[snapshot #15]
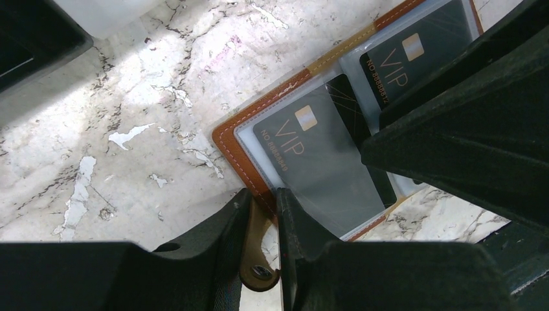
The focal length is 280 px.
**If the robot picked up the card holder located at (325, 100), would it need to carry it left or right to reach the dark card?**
Right

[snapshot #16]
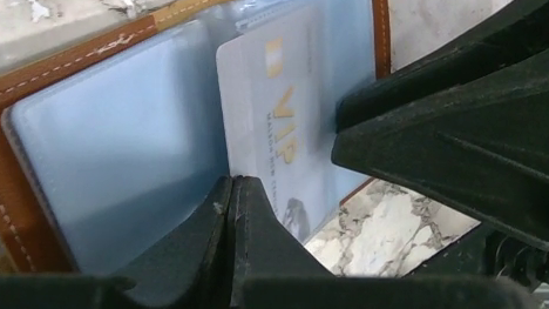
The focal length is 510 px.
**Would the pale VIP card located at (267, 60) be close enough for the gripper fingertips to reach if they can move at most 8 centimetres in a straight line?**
Yes

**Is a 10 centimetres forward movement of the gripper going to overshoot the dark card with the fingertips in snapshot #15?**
Yes

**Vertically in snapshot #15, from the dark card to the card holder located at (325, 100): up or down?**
Down

